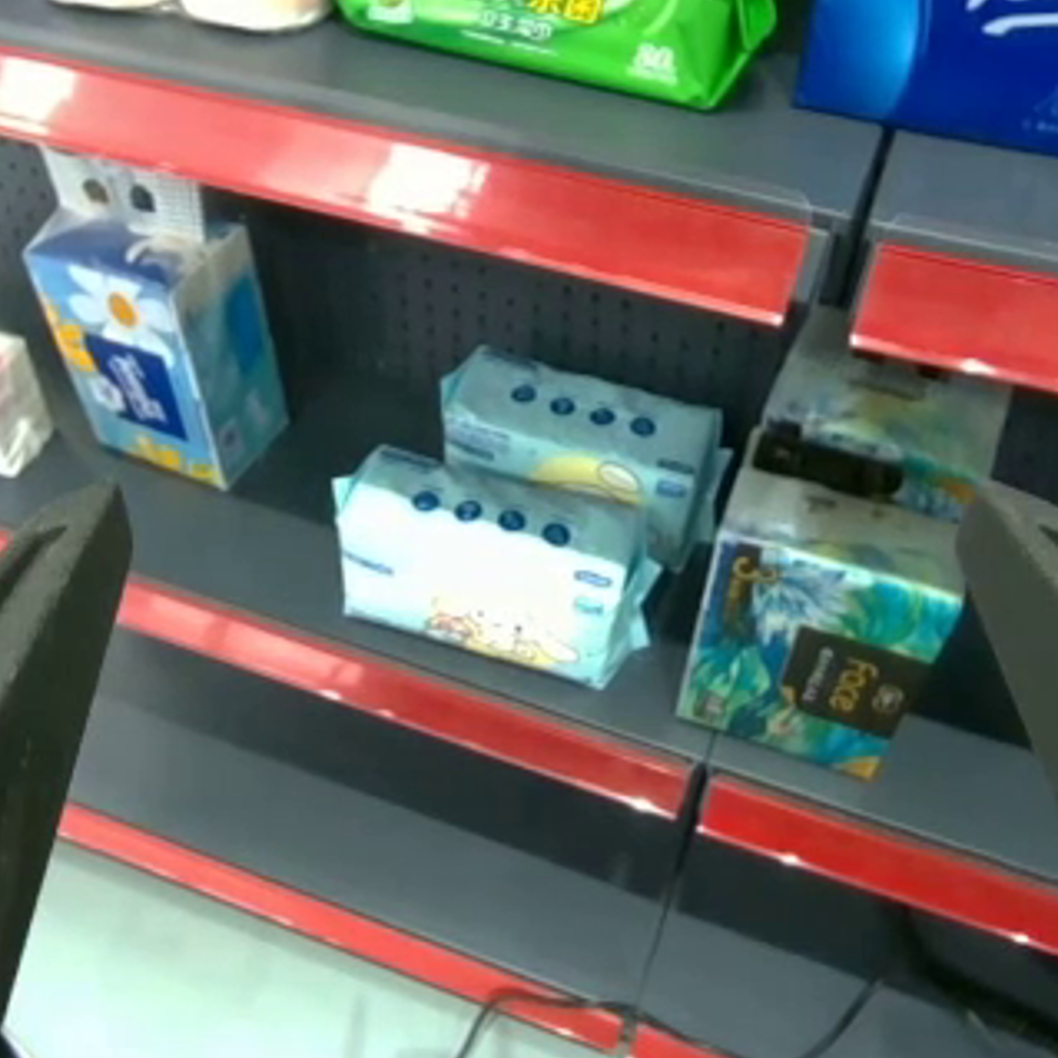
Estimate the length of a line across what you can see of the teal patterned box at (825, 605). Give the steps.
Physical size ~ 12.6 cm
Endpoints: (714, 567), (939, 645)
Size in the image = sqrt((939 - 714)**2 + (645 - 567)**2) = 238 px
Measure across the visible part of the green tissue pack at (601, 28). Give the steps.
Physical size ~ 18.1 cm
Endpoints: (363, 28), (771, 28)
Size in the image = 771 - 363 = 408 px
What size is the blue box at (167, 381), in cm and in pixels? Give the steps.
Physical size ~ 18.9 cm
Endpoints: (133, 230), (189, 476)
Size in the image = sqrt((189 - 133)**2 + (476 - 230)**2) = 252 px
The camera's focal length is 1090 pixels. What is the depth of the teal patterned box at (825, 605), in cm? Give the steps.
Distance from the camera = focal length * physical size / size in the image = 1090 * 12.6 / 238 = 57.7 cm
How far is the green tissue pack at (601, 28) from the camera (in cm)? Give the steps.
Distance from the camera = focal length * physical size / size in the image = 1090 * 18.1 / 408 = 48.4 cm
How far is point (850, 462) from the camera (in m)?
0.620
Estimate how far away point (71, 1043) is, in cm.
104.3
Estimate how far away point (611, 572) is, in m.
0.673
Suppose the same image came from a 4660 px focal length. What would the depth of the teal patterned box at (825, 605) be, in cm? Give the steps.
Distance from the camera = focal length * physical size / size in the image = 4660 * 12.6 / 238 = 246.7 cm
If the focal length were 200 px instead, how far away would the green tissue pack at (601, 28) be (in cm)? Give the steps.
Distance from the camera = focal length * physical size / size in the image = 200 * 18.1 / 408 = 8.9 cm
